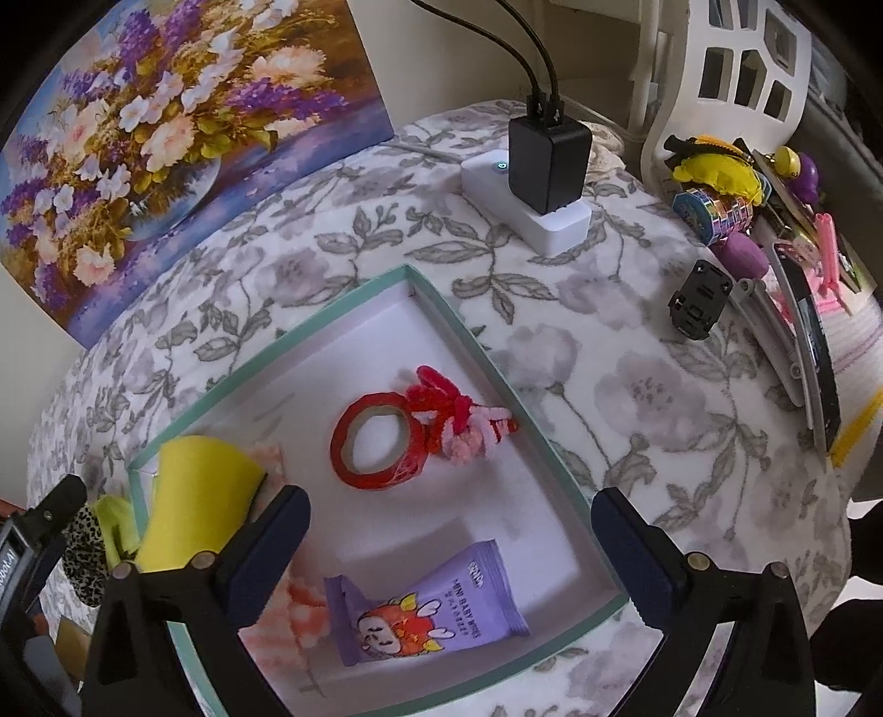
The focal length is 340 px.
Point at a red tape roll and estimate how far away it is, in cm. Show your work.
Pixel: (375, 404)
Edges: (371, 394), (383, 489)
Span in pixels = √((383 − 371)² + (489 − 394)²) = 96 px
Physical span ≈ 5.3 cm
Distance = focal length × physical span / span in pixels = 340 × 5.3 / 96 = 18.8 cm
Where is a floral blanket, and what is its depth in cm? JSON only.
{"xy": [694, 427], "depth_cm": 16.9}
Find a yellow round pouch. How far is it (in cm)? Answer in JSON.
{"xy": [207, 488], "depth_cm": 14.7}
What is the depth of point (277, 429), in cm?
20.5
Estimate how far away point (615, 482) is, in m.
0.167
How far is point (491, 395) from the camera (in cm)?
18.7
